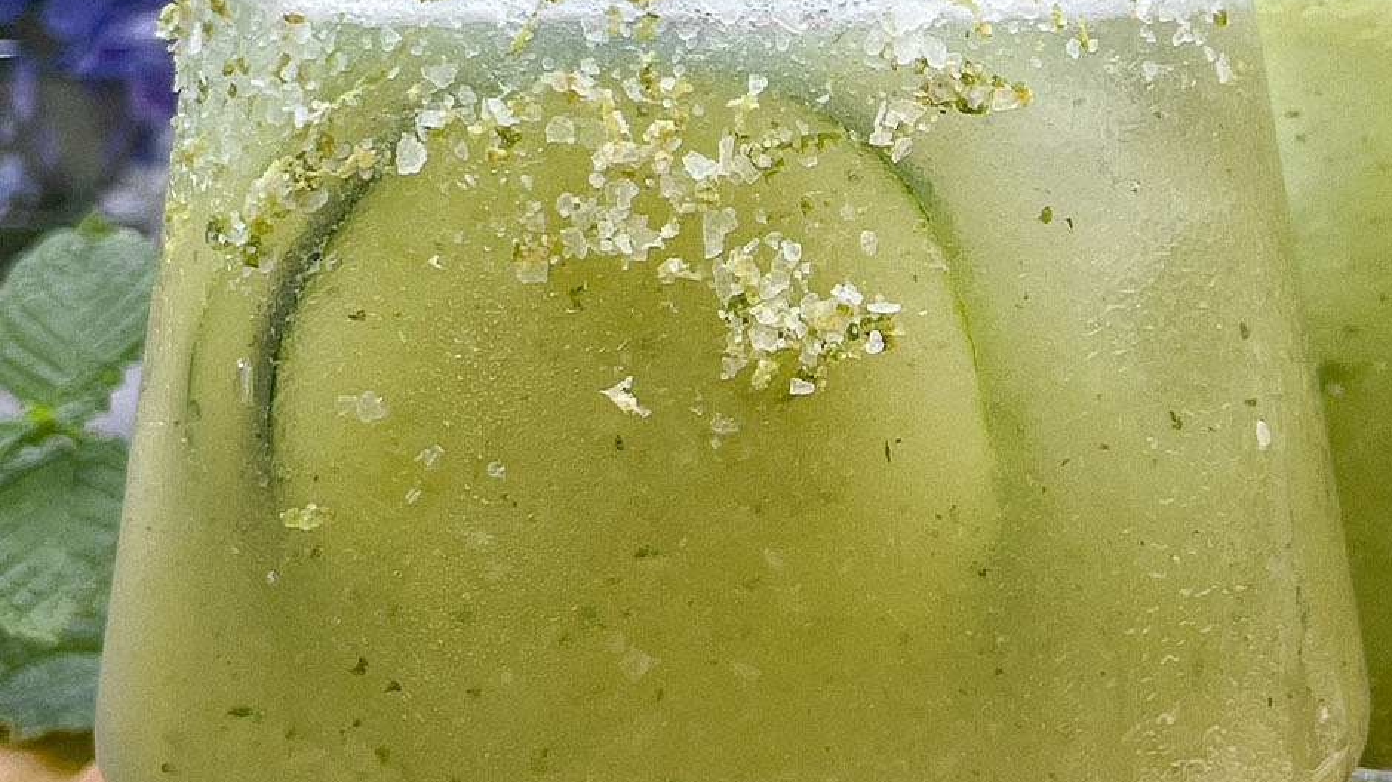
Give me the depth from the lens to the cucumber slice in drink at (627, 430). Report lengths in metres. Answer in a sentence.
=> The camera sees the cucumber slice in drink at (627, 430) at a depth of 0.318m.
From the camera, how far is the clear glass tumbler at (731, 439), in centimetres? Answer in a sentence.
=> Along the camera's viewing axis, the clear glass tumbler at (731, 439) is 31.8cm out.
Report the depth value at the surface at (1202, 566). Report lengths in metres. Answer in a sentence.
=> The distance from the camera to the surface at (1202, 566) is 0.336m.
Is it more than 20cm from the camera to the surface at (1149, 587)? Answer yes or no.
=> Yes
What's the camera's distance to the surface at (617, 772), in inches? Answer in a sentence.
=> Along the camera's viewing axis, the surface at (617, 772) is 12.6in out.
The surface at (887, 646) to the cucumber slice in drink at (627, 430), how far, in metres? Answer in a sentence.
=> In the real scene, the surface at (887, 646) and the cucumber slice in drink at (627, 430) are separated by 0.027m, point to point.
